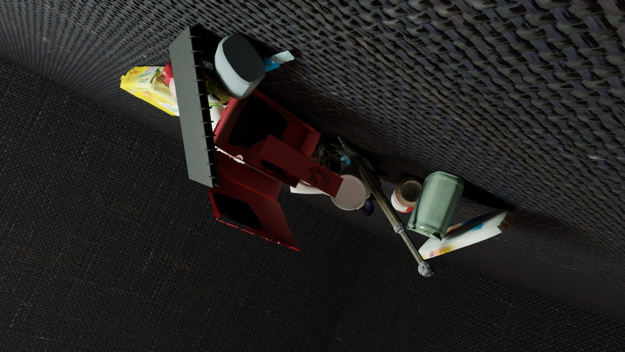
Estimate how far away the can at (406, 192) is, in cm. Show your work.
Edges: (414, 177), (398, 211)
Physical size ~ 8.9 cm
Size in pixels = sqrt((414 - 398)**2 + (211 - 177)**2) = 38 px
Focal length ~ 450 px
Depth = focal length * physical size / size in pixels = 450 * 8.9 / 38 = 105.4 cm
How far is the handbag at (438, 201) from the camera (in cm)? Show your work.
Edges: (448, 173), (424, 235)
Physical size ~ 12.9 cm
Size in pixels = sqrt((448 - 424)**2 + (235 - 173)**2) = 66 px
Depth = focal length * physical size / size in pixels = 450 * 12.9 / 66 = 88.0 cm
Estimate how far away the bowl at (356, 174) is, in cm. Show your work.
Edges: (341, 170), (372, 196)
Physical size ~ 9.9 cm
Size in pixels = sqrt((372 - 341)**2 + (196 - 170)**2) = 40 px
Depth = focal length * physical size / size in pixels = 450 * 9.9 / 40 = 111.4 cm
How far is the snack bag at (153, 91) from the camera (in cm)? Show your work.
Edges: (120, 79), (178, 111)
Physical size ~ 15.3 cm
Size in pixels = sqrt((178 - 120)**2 + (111 - 79)**2) = 66 px
Depth = focal length * physical size / size in pixels = 450 * 15.3 / 66 = 104.3 cm
